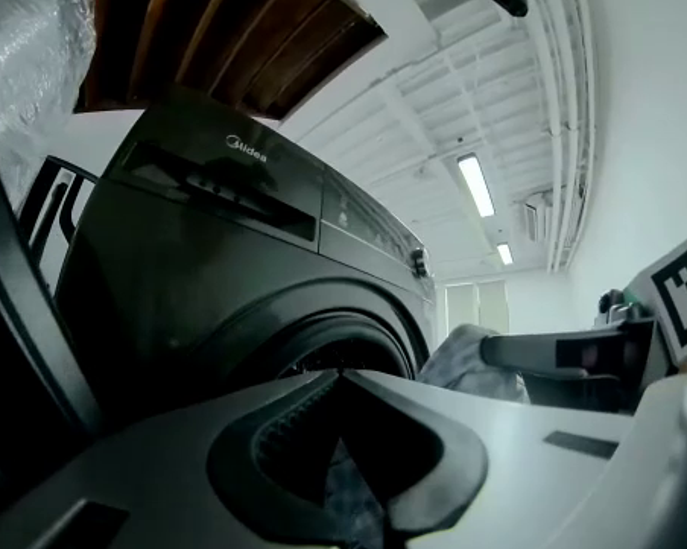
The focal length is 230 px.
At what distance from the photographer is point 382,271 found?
1.085 ft

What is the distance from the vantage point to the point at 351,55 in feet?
4.236

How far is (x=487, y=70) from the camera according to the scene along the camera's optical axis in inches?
49.97

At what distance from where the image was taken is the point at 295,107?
1707 mm

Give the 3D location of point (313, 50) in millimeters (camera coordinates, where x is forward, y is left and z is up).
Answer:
(1157, 189, 1511)

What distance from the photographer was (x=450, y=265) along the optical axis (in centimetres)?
540.4

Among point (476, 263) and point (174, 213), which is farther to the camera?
point (476, 263)

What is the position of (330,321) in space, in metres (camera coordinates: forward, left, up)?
(0.261, 0.015, -0.054)

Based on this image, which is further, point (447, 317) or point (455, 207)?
point (447, 317)

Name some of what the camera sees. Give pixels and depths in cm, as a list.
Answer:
- cloth (468,361): 17.4 cm

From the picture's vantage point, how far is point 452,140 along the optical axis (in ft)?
6.725

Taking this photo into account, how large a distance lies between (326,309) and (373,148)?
2507 millimetres

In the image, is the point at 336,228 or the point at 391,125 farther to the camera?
the point at 391,125

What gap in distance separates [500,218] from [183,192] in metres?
4.150

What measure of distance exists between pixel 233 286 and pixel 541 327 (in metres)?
5.959

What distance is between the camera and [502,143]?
6.359ft

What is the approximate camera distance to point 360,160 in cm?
249.4

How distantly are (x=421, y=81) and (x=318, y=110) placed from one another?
2.959 ft
